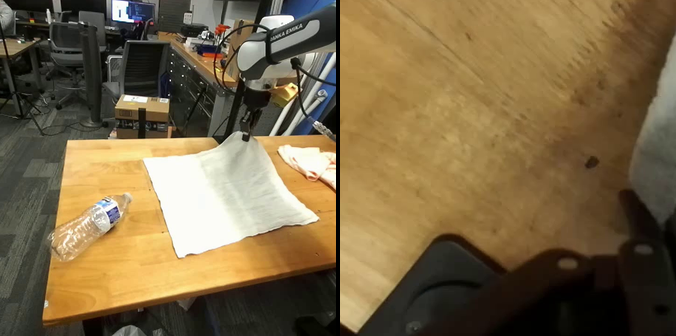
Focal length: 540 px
The point at (347, 159) appears at a camera distance of 26 cm.
From the point at (449, 329) to the point at (431, 269) it is 17 cm.
The estimated depth of the point at (342, 149) from the camera is 26 cm.
Measured from the camera, the point at (449, 329) is 10 cm away.
Along the camera's viewing axis, the point at (516, 69) is 23 cm out.
The camera is separated from the point at (431, 269) by 26 cm.
The point at (410, 155) has a depth from the camera of 26 cm.
